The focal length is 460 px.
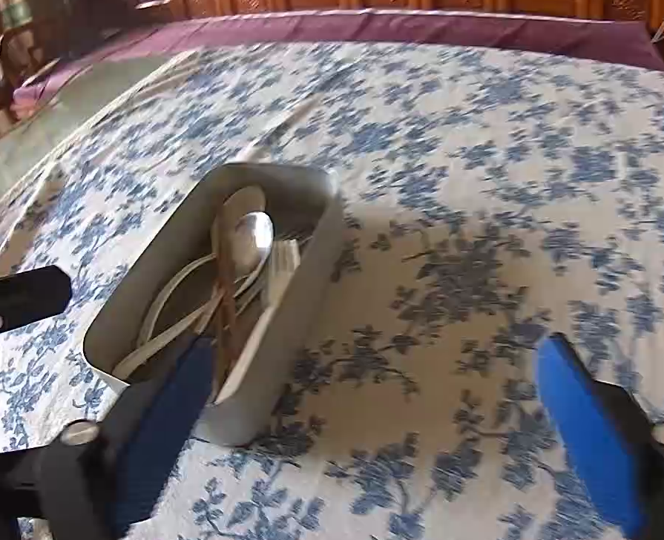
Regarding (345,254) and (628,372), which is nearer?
(628,372)

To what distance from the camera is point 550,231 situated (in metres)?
0.336

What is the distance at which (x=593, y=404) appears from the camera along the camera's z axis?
0.083 meters

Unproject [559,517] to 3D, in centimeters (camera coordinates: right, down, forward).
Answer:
(11.6, 13.6, 19.7)

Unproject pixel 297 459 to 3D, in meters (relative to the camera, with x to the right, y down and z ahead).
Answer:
(-0.021, 0.111, 0.251)

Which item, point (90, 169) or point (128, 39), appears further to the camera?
point (128, 39)

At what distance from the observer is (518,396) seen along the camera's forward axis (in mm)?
252

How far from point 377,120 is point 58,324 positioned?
0.392m

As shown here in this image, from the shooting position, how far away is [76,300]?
0.369 metres

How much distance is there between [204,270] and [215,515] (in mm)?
184

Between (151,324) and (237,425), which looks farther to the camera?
(151,324)

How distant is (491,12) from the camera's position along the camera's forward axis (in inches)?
42.21

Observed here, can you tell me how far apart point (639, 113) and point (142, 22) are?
1.803 metres

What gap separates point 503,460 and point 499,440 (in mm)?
13

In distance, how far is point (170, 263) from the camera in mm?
338

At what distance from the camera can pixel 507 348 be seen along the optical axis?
0.903 feet

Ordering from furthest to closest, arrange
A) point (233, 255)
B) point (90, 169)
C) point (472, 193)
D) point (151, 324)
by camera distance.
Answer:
point (90, 169) → point (472, 193) → point (233, 255) → point (151, 324)

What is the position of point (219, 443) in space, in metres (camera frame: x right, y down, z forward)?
(-0.069, 0.106, 0.259)

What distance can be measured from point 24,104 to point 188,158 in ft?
4.354

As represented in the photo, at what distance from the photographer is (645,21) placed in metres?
0.878

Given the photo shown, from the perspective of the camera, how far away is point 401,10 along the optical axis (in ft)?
3.646

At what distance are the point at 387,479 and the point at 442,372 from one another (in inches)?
3.00

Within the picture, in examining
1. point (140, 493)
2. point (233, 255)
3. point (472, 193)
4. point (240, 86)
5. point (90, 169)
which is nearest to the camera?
point (140, 493)
